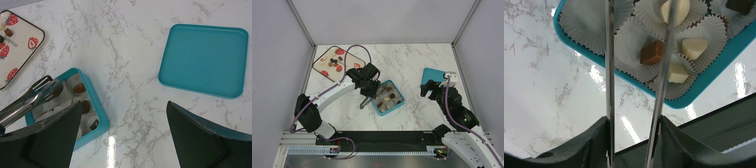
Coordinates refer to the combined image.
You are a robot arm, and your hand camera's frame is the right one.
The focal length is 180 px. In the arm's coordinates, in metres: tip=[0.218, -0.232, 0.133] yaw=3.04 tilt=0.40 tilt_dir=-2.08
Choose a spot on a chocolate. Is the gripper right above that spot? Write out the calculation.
Chocolate: at (651, 53)
Spot straight below the gripper: (619, 67)
Error right in the image ≈ 0.038 m
Error up in the image ≈ 0.028 m
Image right, in the arm's axes = (cos(yaw), sin(yaw)) = (cos(3.04), sin(3.04)) = (-0.995, 0.101)
Image up, in the arm's axes = (-sin(yaw), cos(yaw)) = (-0.101, -0.995)
Move = error right × image right + error up × image up = 0.038 × (-0.995, 0.101) + 0.028 × (-0.101, -0.995) = (-0.041, -0.024) m
New position = tip + move = (0.218, -0.232) + (-0.041, -0.024) = (0.177, -0.256) m
Length of the move = √((-0.041)² + (-0.024)²) = 0.048 m
Lined up (within 0.02 m)? 0.048 ≥ 0.02, so no
